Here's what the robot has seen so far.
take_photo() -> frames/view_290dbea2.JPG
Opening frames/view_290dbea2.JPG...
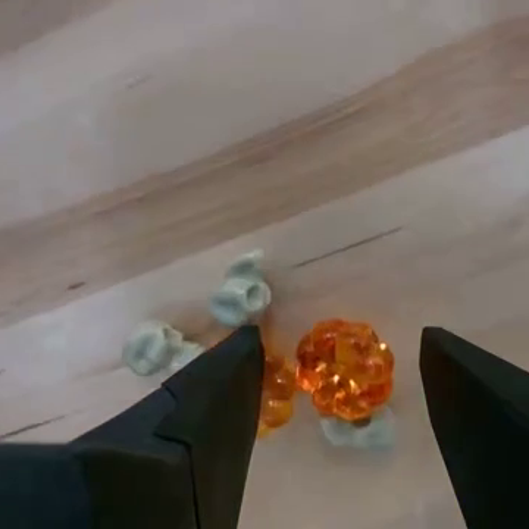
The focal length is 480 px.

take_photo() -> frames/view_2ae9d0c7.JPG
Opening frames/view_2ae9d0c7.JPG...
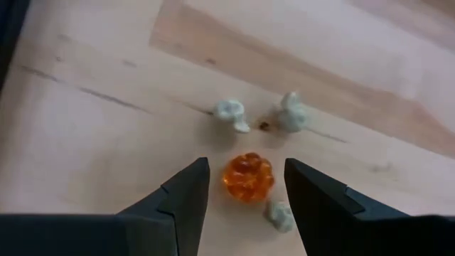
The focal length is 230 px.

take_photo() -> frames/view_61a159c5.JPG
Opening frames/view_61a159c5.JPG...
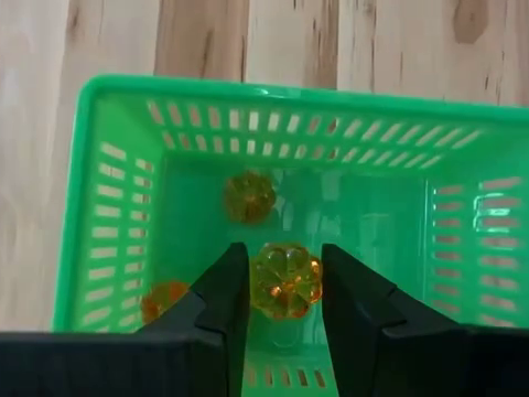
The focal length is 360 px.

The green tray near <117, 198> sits 0.06 m from the gripper's fingertips.
